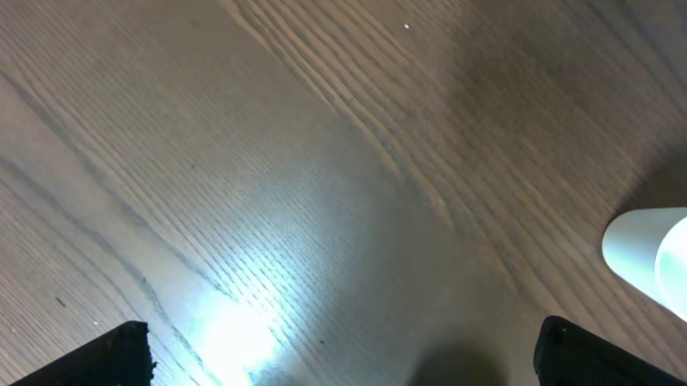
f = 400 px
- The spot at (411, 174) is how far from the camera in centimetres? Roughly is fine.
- 35 cm
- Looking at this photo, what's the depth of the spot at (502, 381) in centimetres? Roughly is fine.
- 35 cm
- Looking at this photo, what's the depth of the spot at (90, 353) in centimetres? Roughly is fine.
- 8 cm
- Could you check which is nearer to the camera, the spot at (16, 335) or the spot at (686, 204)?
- The spot at (686, 204)
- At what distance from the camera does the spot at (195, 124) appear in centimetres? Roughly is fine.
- 36 cm
